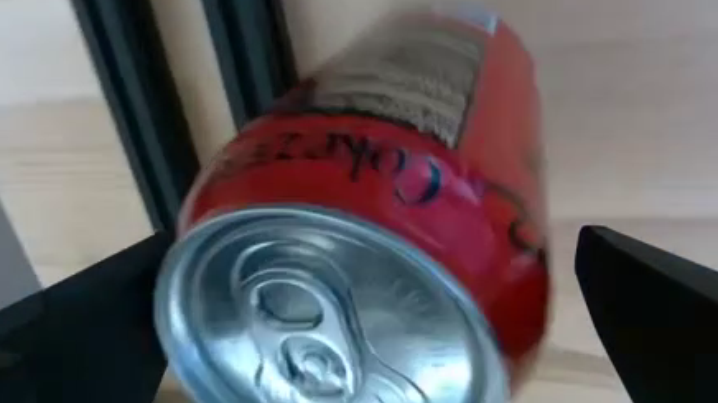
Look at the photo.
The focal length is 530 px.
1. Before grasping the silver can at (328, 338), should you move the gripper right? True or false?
false
